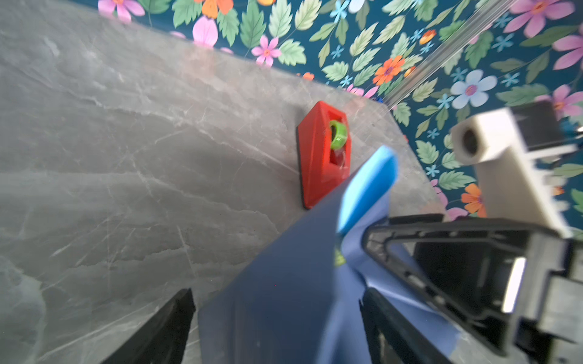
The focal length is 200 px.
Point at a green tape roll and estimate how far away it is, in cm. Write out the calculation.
Pixel: (339, 128)
Endpoints: (338, 121), (339, 148)
Apparent span = sqrt((339 - 338)^2 + (148 - 121)^2) = 27 px
Physical span ≈ 3.7 cm
Distance from the camera = focal length * physical span / apparent span = 200 * 3.7 / 27 = 27.4 cm
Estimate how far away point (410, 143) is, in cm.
65.9
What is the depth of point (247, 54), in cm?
41.8
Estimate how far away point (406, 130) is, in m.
0.667
